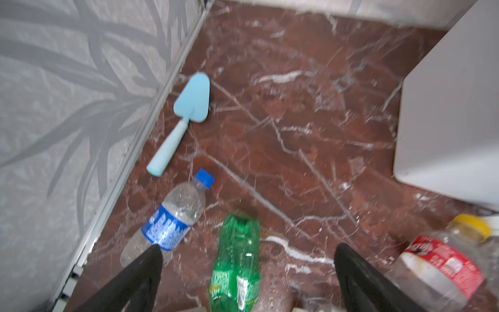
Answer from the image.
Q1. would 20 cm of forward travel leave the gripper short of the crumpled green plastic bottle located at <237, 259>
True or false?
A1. false

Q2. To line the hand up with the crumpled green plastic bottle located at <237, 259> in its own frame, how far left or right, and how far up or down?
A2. Go 0.5 in to the left and 5.1 in down.

